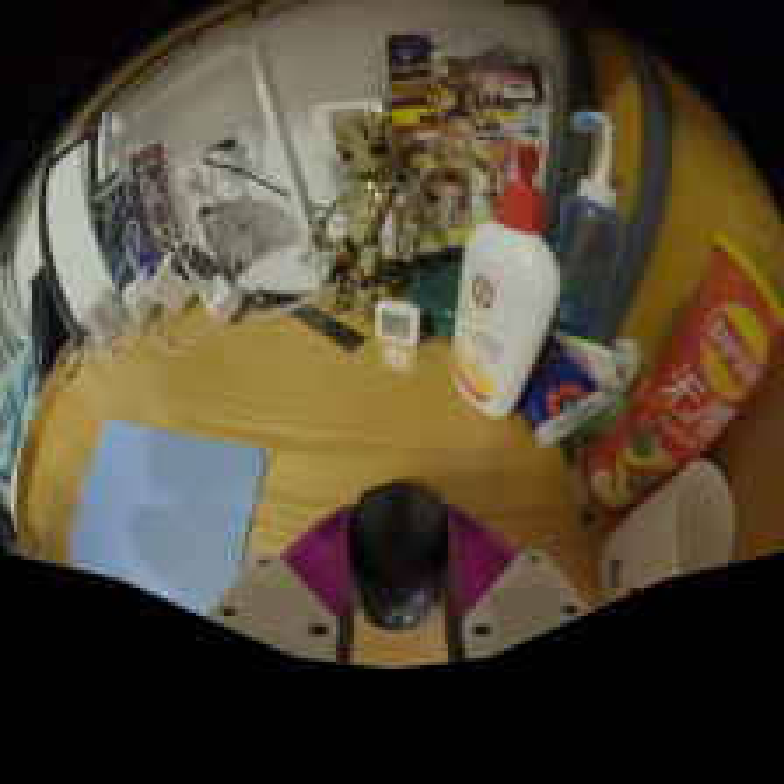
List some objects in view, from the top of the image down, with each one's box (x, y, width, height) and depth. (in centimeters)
blue transparent bottle: [553, 112, 73, 224]; 21.7 cm
white lotion pump bottle: [452, 144, 108, 276]; 16.3 cm
white power adapter: [178, 245, 67, 77]; 32.8 cm
white power adapter: [147, 252, 49, 60]; 34.6 cm
green bowl: [413, 262, 49, 78]; 31.4 cm

